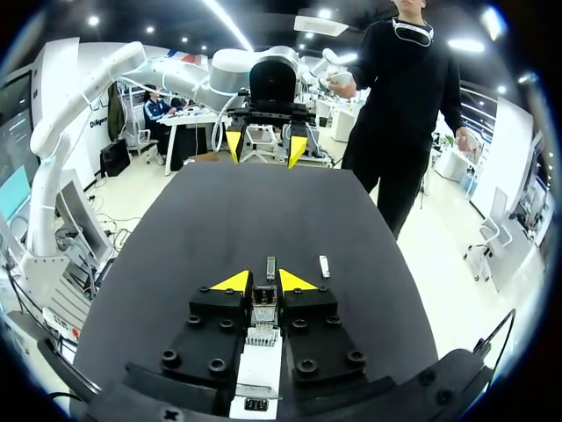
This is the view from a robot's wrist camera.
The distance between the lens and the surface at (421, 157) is 59 centimeters.
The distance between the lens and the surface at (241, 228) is 42 centimeters.
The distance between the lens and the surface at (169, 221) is 42 centimeters.
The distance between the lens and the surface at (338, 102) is 393 centimeters.
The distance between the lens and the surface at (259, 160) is 251 centimeters.
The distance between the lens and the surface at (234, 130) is 24 centimeters.
